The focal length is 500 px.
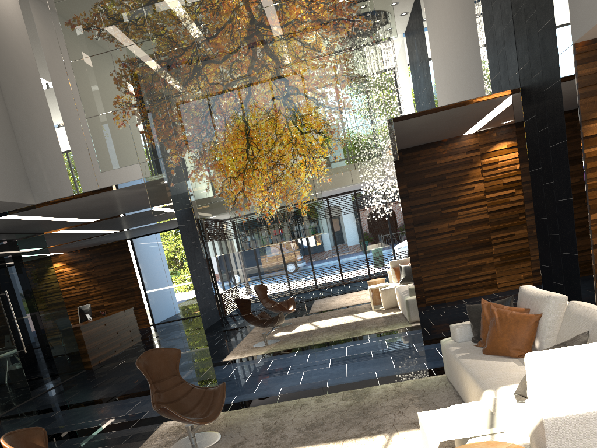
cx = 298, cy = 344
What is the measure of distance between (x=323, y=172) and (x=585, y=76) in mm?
2490

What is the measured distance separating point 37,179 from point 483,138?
22.9 ft

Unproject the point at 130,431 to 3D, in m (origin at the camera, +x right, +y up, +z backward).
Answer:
(-1.86, -0.95, -5.55)

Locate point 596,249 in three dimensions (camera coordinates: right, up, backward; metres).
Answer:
(2.83, 0.90, -4.78)

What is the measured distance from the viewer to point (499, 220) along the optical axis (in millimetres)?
8850

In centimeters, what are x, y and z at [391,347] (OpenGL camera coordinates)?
(121, -3, -655)

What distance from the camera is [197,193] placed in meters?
5.45

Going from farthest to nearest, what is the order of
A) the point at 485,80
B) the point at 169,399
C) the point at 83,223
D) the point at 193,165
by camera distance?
the point at 83,223 > the point at 485,80 > the point at 193,165 > the point at 169,399

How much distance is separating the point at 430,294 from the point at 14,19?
731cm

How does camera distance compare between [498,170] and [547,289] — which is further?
[498,170]

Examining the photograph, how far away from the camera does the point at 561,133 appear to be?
496 cm

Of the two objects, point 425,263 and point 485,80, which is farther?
point 425,263

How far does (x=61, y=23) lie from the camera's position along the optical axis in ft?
17.1

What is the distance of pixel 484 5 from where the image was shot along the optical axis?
18.4 feet

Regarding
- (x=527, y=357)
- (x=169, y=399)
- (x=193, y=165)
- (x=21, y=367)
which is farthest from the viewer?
(x=21, y=367)

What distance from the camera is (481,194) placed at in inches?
346

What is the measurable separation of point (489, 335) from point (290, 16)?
12.1ft

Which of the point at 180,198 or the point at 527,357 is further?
the point at 180,198

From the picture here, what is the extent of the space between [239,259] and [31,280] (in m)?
4.79

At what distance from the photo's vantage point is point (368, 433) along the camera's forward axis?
4.11 m

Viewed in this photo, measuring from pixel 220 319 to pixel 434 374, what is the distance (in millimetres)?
2916

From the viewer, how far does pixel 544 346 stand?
3772mm

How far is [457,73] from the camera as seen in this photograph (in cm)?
579
